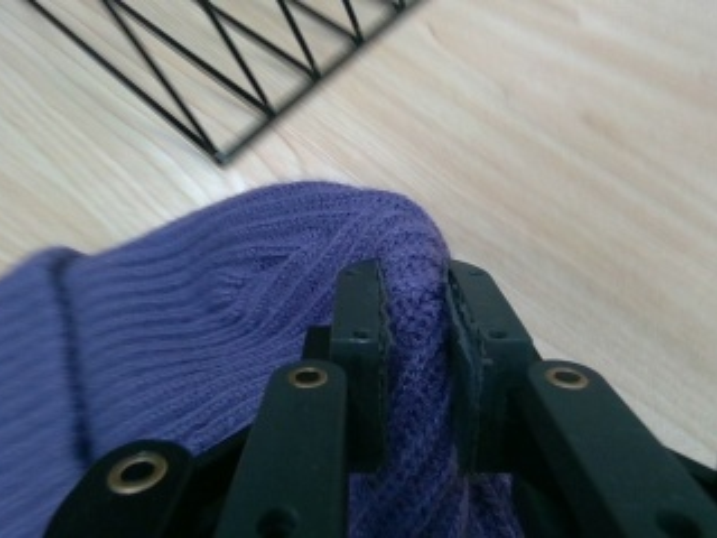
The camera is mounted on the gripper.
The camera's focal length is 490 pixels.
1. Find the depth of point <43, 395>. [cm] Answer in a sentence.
The distance between the lens and point <43, 395> is 17.4 cm.
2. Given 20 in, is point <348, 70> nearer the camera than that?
yes
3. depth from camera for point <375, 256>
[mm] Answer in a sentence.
The camera sees point <375, 256> at a depth of 127 mm.
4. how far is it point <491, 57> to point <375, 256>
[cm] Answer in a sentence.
The 3D distance between point <491, 57> and point <375, 256> comes to 16.2 cm.
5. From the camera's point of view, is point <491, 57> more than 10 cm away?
yes
